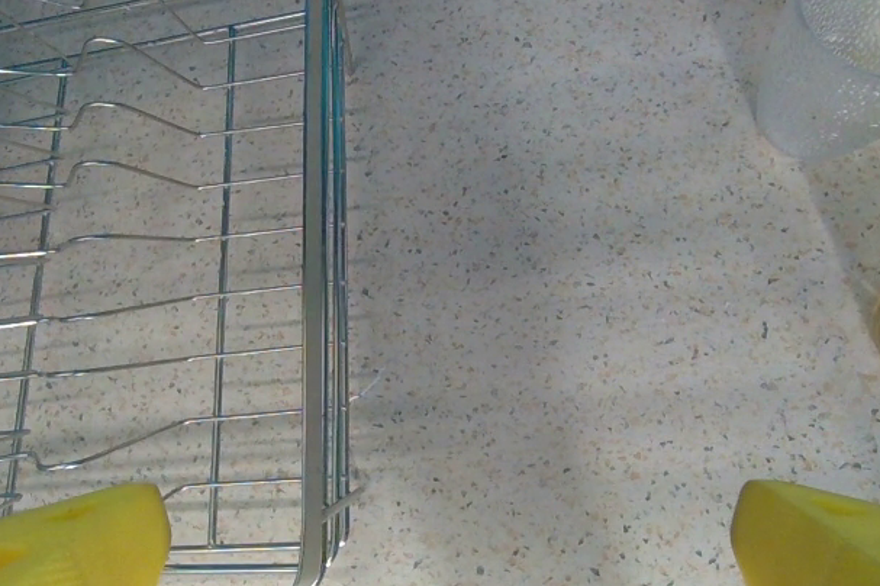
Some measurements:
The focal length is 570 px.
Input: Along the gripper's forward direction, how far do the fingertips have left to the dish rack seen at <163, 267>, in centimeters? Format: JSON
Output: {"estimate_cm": 22.8}
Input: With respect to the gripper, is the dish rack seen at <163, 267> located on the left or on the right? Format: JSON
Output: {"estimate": "left"}
